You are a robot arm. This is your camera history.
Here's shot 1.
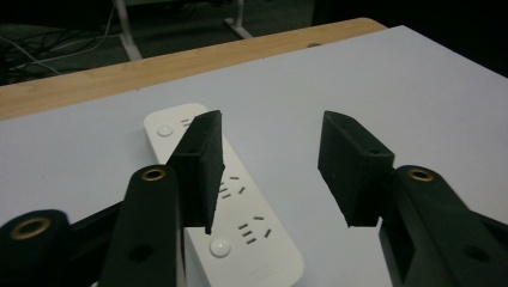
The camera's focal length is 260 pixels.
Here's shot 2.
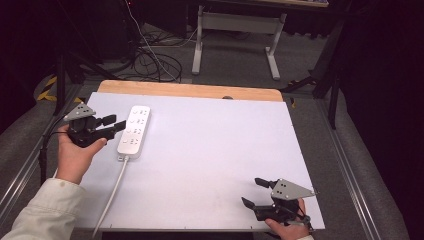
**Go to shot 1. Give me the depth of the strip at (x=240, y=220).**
20.1 centimetres

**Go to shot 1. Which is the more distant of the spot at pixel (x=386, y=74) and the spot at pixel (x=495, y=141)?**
The spot at pixel (x=386, y=74)

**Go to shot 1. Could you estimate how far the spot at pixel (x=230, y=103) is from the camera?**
34.5 centimetres

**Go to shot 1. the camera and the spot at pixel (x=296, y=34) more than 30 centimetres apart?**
Yes

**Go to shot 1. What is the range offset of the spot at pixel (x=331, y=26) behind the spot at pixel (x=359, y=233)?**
35.1 centimetres

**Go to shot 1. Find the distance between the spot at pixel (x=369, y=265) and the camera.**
22.5 centimetres

